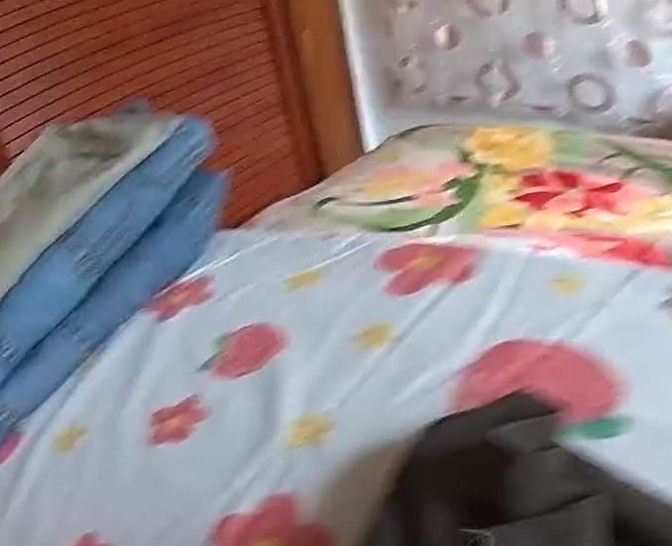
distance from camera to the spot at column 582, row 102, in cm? Somewhere near 186.8 centimetres.
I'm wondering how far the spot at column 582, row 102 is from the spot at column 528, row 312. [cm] I'd say 189.2 centimetres.
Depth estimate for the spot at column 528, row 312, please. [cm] Somewhere near 21.2 centimetres.
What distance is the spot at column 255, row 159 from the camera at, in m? Close to 1.114 metres.
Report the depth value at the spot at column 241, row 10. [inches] Somewhere near 40.8 inches.
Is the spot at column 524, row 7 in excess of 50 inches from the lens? yes
